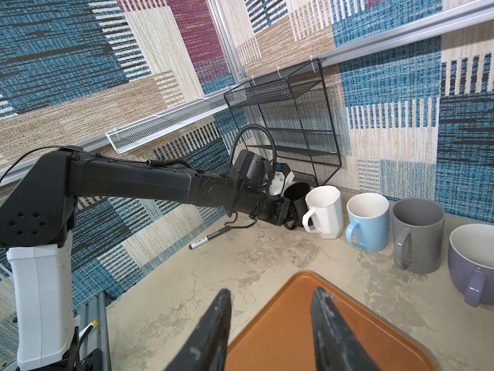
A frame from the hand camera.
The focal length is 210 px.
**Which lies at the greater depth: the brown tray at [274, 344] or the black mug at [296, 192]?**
The black mug

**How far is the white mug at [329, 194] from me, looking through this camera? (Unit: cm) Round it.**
53 cm

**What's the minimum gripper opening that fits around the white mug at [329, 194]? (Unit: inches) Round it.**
3 in

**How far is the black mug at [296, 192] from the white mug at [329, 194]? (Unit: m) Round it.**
0.11 m

